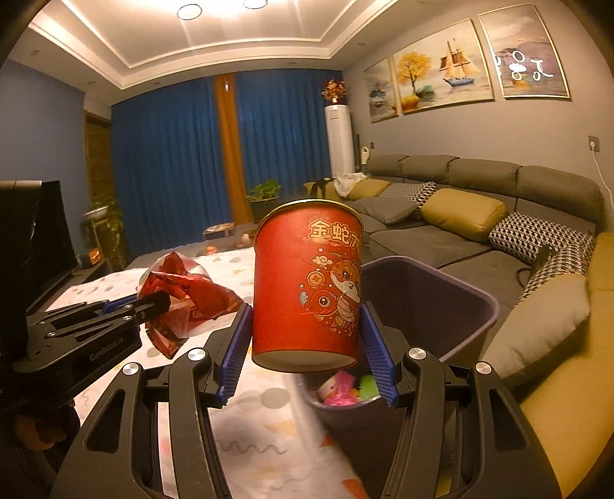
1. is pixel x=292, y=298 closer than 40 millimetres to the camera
No.
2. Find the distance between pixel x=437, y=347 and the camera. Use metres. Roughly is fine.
Around 0.29 metres.
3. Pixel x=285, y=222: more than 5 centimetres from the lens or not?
Yes.
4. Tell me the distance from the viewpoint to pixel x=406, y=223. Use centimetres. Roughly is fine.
Around 164 centimetres.
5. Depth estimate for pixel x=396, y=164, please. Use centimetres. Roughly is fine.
Around 221 centimetres.
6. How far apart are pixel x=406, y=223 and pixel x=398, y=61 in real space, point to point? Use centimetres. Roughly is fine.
Around 187 centimetres.
